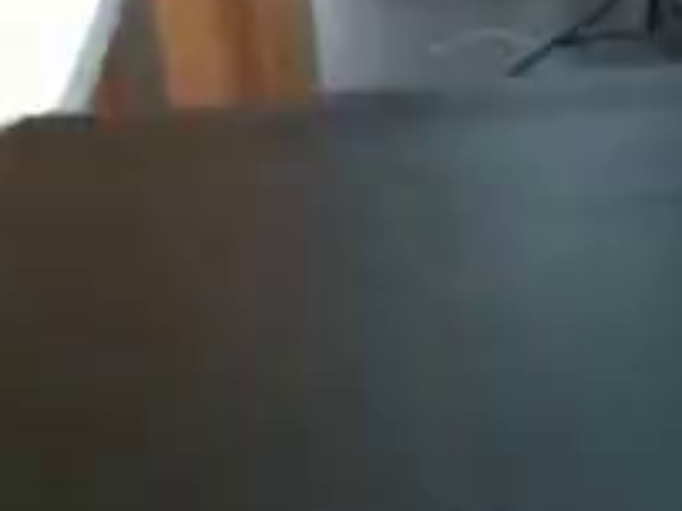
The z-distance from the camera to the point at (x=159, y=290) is 432mm.
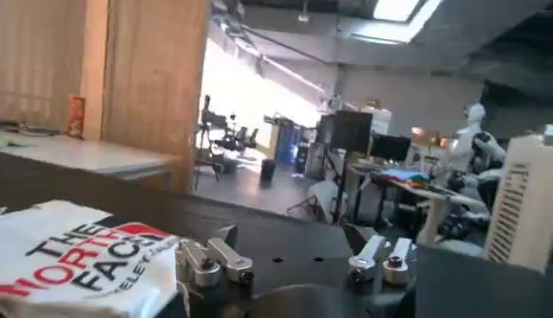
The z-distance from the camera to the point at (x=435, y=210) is 1605mm.
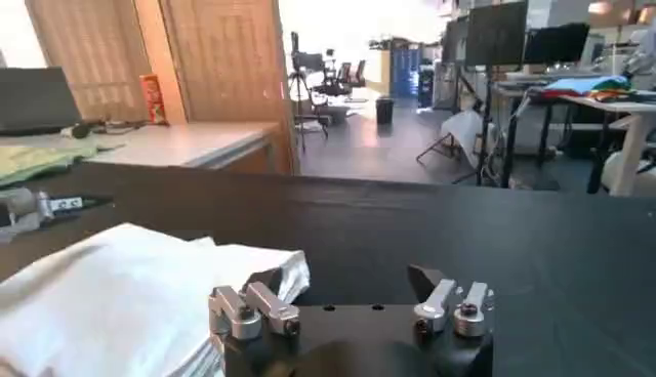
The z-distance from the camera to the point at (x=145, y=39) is 1531mm.
